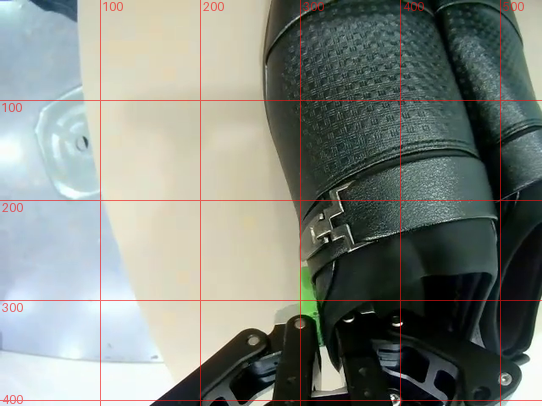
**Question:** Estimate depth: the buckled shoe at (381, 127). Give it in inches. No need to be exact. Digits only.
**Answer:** 4

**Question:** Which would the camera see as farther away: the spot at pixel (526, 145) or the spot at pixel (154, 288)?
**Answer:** spot at pixel (154, 288)

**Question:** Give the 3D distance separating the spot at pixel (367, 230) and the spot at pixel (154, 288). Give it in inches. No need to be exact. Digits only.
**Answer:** 6

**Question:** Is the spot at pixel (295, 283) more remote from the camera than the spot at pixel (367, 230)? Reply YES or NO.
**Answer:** YES

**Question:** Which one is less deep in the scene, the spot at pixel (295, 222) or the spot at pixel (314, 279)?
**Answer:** spot at pixel (314, 279)

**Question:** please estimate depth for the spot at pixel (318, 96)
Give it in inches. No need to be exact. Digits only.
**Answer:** 4

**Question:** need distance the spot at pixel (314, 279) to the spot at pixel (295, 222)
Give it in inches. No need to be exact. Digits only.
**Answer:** 3

